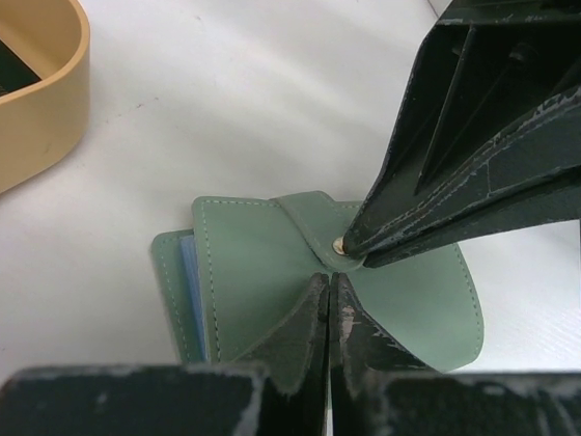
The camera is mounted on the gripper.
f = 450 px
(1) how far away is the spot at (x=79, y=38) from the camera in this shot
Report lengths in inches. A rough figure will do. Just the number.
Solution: 6
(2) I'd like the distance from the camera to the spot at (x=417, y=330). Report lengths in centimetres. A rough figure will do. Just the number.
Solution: 15
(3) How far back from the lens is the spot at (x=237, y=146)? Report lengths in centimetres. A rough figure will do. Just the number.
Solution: 21
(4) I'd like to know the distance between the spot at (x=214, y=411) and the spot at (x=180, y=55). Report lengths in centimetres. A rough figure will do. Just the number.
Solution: 22
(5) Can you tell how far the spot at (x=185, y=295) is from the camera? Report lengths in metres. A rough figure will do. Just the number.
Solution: 0.16
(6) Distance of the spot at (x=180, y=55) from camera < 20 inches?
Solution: yes
